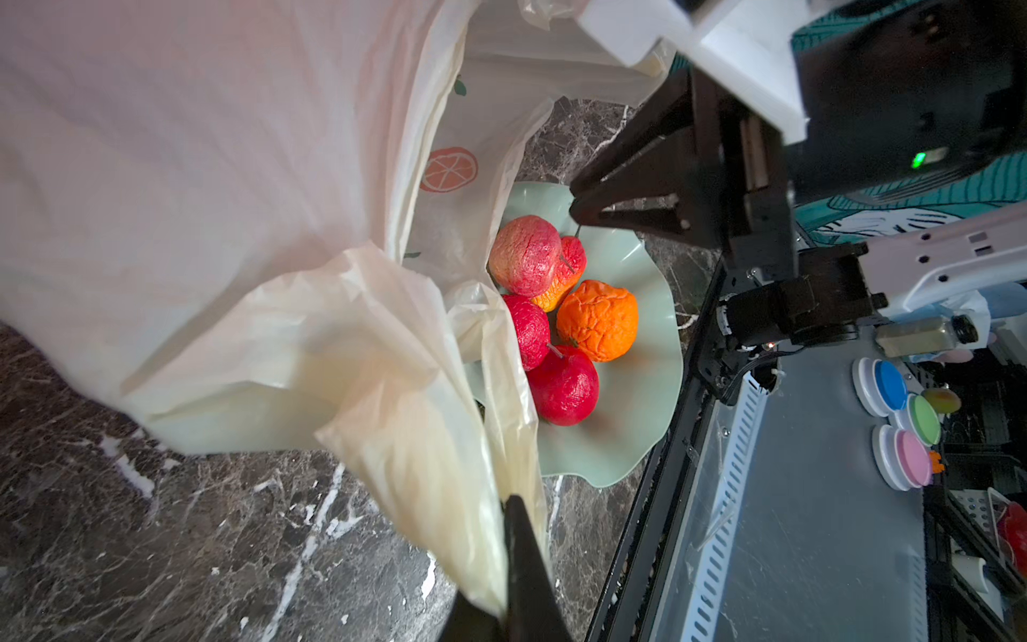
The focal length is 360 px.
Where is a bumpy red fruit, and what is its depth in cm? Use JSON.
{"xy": [526, 248], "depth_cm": 25.7}
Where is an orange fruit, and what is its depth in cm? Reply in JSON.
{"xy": [597, 315], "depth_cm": 29.3}
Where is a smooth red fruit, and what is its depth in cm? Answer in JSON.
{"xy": [565, 380], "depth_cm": 26.9}
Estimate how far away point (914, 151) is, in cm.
11.5
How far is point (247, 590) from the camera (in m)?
0.204
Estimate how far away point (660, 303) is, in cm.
33.1
